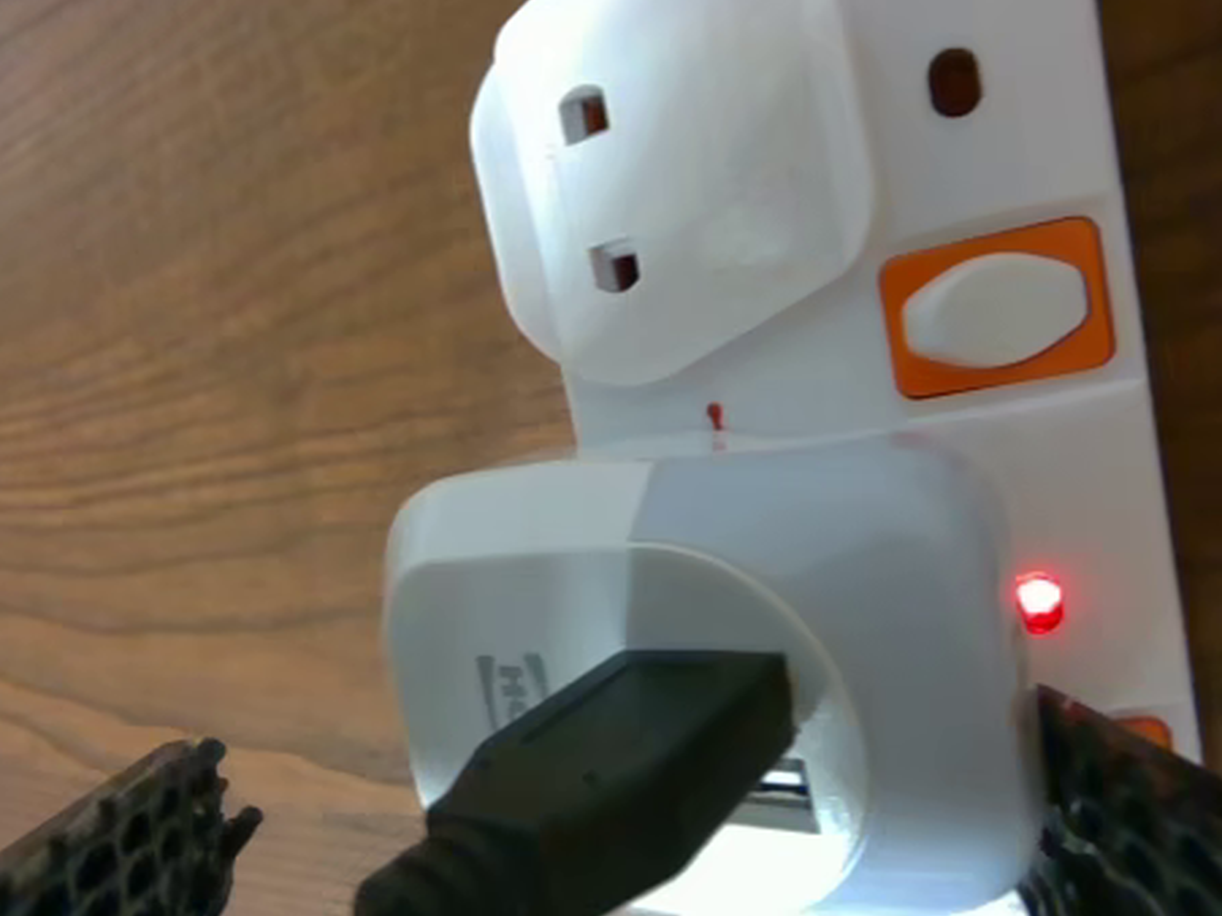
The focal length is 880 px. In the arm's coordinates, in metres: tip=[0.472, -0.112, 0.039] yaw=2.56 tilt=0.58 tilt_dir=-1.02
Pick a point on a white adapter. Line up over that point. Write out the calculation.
White adapter: pixel (803, 196)
Where the gripper would land: (747, 635)
Gap right in the image ≈ 0.015 m
Gap up in the image ≈ 0.063 m
Image right, in the arm's axes = (cos(yaw), sin(yaw)) = (cos(2.56), sin(2.56)) = (-0.836, 0.549)
Image up, in the arm's axes = (-sin(yaw), cos(yaw)) = (-0.549, -0.836)
Move = gap right × image right + gap up × image up = 0.015 × (-0.836, 0.549) + 0.063 × (-0.549, -0.836) = (-0.047, -0.044) m
Target = tip + move = (0.472, -0.112) + (-0.047, -0.044) = (0.425, -0.156) m
Distance to move = √((-0.047)² + (-0.044)²) = 0.064 m
Lined up already (within 0.02 m)? 0.064 ≥ 0.02, so no
